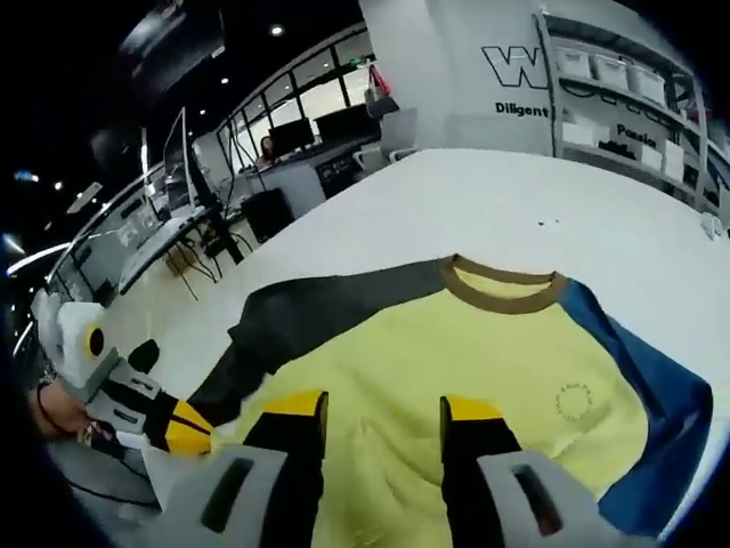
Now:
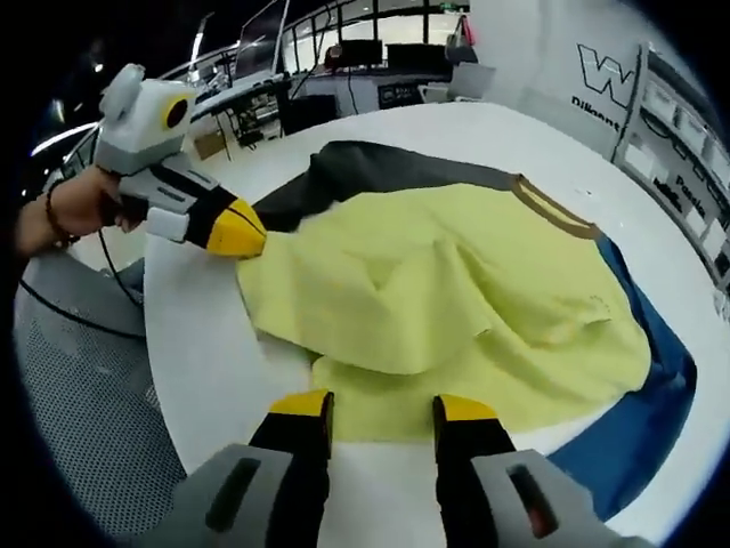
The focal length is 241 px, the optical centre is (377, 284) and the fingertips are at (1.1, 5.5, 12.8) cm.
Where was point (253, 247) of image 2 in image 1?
[203, 446]
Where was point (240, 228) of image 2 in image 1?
[185, 437]
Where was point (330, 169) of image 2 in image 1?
[249, 343]
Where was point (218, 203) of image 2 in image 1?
[164, 419]
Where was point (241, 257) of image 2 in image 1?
[199, 452]
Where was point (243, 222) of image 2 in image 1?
[187, 428]
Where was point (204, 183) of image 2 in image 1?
[148, 391]
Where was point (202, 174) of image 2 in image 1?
[143, 379]
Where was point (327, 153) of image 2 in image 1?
[247, 316]
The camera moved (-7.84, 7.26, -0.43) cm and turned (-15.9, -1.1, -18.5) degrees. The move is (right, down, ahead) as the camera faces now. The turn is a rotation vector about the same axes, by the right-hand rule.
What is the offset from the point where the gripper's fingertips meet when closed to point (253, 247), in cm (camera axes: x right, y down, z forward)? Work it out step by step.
Match in image 1: (203, 446)
Lens distortion: too large to triangulate
Depth by eye ≈ 15.1 cm
Right of the camera ≈ -8.7 cm
Down from the camera ≈ -2.6 cm
From the fingertips = (right, down, depth) - fingertips = (-8.7, -2.6, 15.1) - (1.1, 5.5, 12.8) = (-9.8, -8.1, 2.3) cm
Between the fingers? no
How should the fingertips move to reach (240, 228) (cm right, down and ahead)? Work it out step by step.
Match in image 1: (185, 437)
Lens distortion: too large to triangulate
Depth by eye ≈ 14.0 cm
Right of the camera ≈ -9.3 cm
Down from the camera ≈ -3.8 cm
From the fingertips = (right, down, depth) - fingertips = (-9.3, -3.8, 14.0) - (1.1, 5.5, 12.8) = (-10.4, -9.3, 1.2) cm
Between the fingers? no
